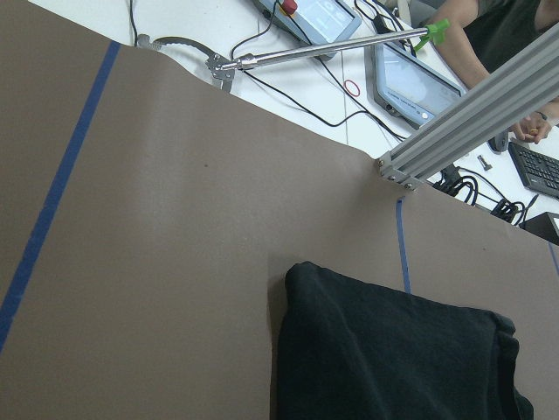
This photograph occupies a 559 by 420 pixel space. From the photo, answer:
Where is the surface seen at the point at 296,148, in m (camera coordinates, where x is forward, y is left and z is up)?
(0.508, -0.021, 0.080)

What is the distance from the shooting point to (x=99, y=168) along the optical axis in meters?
0.36

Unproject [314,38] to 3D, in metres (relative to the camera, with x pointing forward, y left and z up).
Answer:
(0.795, -0.068, 0.341)

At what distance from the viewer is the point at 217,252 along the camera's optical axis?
38.6 centimetres

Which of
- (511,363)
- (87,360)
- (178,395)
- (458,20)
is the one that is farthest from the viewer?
(458,20)

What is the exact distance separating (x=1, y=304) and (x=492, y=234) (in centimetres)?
66.5

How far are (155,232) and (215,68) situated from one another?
1.151 ft

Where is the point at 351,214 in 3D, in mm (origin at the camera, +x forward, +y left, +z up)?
(508, -90, -3)

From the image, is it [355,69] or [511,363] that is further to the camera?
[355,69]

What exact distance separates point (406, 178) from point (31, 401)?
48.9 cm

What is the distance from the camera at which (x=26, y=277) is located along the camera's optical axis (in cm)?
29.5

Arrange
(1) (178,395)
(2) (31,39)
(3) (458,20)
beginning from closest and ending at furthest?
(1) (178,395) → (2) (31,39) → (3) (458,20)

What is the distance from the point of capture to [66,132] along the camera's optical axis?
1.180ft

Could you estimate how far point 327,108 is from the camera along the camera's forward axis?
0.77m

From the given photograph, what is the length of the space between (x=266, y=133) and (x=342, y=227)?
0.478 feet

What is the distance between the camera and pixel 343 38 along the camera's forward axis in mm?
856

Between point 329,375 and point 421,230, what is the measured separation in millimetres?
282

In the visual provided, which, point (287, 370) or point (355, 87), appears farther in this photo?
point (355, 87)

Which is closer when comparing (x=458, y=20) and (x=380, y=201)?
(x=380, y=201)

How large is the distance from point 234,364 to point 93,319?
0.394 ft

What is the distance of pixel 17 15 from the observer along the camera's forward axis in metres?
0.38

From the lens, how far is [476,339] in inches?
20.46

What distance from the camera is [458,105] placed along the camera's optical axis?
478 mm
